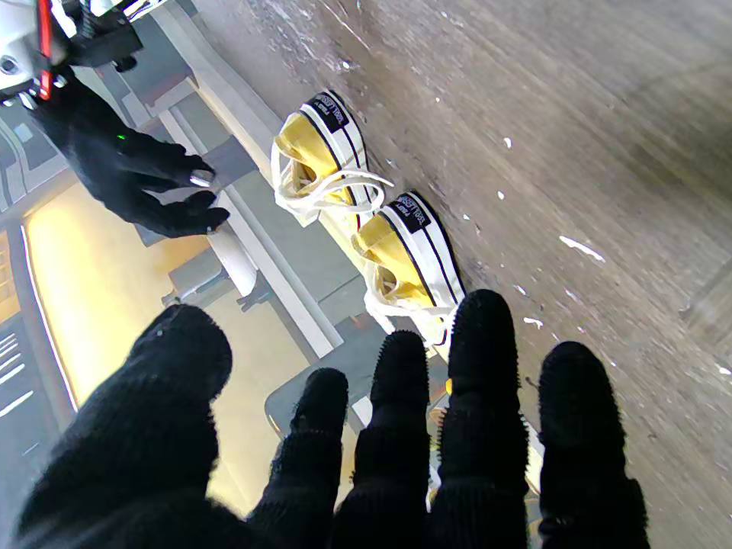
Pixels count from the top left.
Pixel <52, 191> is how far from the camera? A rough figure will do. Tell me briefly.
The camera sees pixel <52, 191> at a depth of 0.85 meters.
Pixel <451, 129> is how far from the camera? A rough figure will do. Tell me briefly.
The camera sees pixel <451, 129> at a depth of 0.23 meters.
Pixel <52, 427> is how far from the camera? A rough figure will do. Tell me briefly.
The camera sees pixel <52, 427> at a depth of 0.63 meters.
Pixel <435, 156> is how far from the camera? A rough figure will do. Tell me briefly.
The camera sees pixel <435, 156> at a depth of 0.27 meters.
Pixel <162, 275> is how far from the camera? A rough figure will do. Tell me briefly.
The camera sees pixel <162, 275> at a depth of 0.72 meters.
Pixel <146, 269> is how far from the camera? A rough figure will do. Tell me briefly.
The camera sees pixel <146, 269> at a depth of 0.73 meters.
